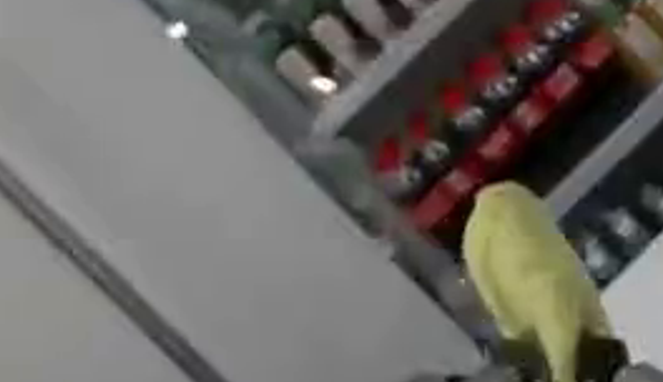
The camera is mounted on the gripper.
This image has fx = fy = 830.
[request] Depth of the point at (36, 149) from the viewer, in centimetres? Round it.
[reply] 204 centimetres
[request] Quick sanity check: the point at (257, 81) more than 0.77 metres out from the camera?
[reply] yes
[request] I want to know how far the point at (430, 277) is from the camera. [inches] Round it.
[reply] 50 inches
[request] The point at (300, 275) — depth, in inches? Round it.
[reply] 78 inches
